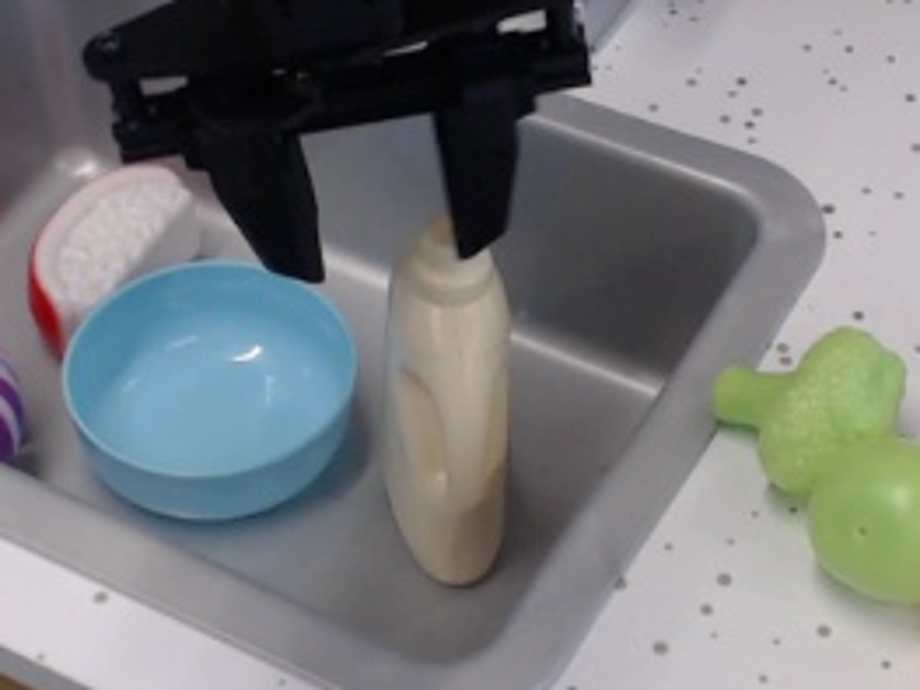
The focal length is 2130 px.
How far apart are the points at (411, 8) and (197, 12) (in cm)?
4.4
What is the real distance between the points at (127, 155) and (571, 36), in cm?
9.6
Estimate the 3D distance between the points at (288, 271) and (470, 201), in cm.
4.4
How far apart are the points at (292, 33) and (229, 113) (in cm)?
2.6
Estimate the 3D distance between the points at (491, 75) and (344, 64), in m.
0.03
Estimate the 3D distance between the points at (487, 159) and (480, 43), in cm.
2.6
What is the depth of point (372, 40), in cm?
42.2
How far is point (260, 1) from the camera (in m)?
0.41
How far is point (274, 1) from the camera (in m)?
0.41
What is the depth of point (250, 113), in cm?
43.9
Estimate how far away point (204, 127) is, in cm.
43.3
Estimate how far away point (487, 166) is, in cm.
44.9
